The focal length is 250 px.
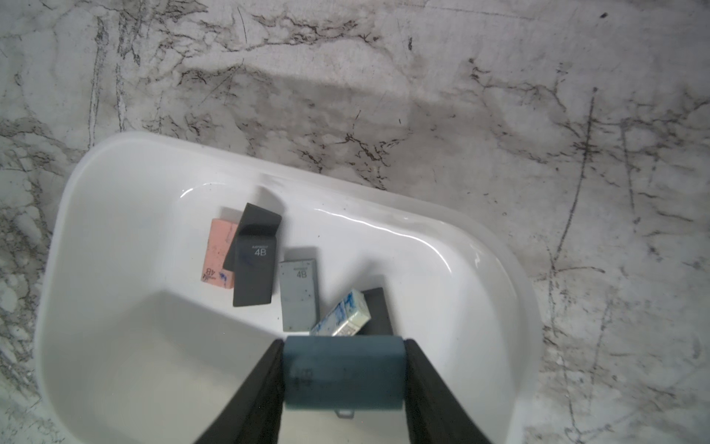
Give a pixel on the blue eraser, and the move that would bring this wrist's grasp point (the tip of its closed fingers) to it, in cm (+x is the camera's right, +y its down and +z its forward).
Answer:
(341, 372), offset (-0.2, -0.2, -1.3)

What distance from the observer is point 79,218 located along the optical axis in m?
0.14

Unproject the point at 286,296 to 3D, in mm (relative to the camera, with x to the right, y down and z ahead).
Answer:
(-40, 52, 170)

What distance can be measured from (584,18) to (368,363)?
22.3 centimetres

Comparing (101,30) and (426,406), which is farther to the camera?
(101,30)

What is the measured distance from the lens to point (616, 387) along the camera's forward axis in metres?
0.15

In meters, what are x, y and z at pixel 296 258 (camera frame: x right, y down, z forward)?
(-0.035, 0.028, 0.178)

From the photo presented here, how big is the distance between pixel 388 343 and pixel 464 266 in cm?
9.0

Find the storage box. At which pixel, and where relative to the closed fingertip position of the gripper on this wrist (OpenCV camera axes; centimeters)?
[127,238], offset (-15.1, -3.6, 7.6)

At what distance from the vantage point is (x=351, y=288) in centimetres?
17.2

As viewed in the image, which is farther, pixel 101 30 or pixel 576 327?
pixel 101 30

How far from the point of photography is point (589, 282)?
0.15m

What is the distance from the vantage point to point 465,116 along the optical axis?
164 mm

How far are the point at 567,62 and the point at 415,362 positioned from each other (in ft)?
0.63

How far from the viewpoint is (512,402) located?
3.91 inches

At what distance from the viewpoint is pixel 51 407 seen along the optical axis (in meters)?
0.14

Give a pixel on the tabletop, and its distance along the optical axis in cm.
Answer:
(499, 96), 16.1 cm

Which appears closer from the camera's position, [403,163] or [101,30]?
[403,163]

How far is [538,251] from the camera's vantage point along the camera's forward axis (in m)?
0.15

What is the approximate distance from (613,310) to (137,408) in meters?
0.29
